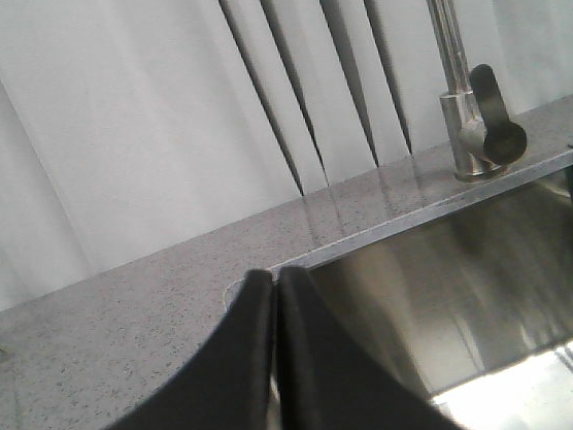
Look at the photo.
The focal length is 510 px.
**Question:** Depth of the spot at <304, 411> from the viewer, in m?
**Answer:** Approximately 0.066 m.

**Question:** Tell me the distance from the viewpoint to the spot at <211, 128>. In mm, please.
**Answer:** Roughly 643 mm from the viewpoint.

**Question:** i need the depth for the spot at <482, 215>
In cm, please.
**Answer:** About 52.7 cm.

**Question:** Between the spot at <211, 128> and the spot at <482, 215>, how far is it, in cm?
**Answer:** I get 33.5 cm.

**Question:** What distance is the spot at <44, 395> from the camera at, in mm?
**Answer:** I'd say 429 mm.

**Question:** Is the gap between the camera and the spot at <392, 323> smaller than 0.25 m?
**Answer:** no

